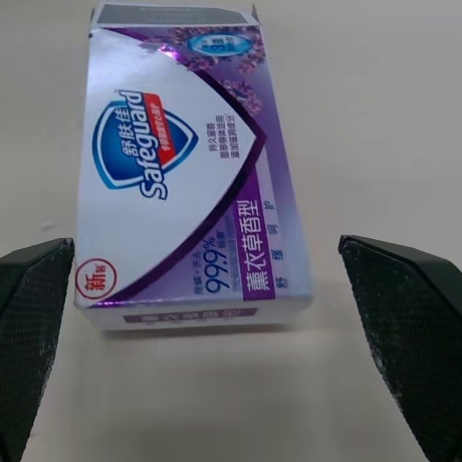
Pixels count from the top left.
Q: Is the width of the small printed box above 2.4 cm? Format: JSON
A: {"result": true}
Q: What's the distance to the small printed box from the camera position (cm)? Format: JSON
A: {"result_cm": 10.0}
